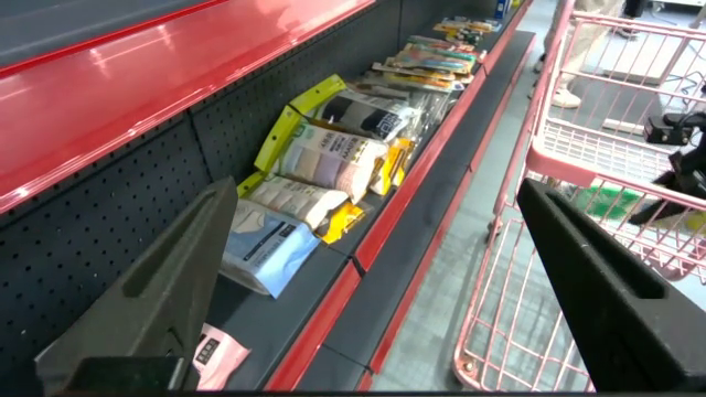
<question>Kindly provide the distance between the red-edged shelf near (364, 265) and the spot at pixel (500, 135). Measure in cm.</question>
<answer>That's roughly 133.8 cm.</answer>
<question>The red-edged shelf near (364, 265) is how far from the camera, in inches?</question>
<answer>The red-edged shelf near (364, 265) sits about 24.5 in away.</answer>
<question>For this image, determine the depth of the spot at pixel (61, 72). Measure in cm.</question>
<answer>It's 14.4 cm away.</answer>
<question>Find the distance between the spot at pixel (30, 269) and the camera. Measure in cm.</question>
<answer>46.3 cm, roughly.</answer>
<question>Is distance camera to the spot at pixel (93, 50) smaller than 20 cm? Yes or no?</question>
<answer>Yes.</answer>
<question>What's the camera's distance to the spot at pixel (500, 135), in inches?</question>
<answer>Roughly 66.8 in.</answer>
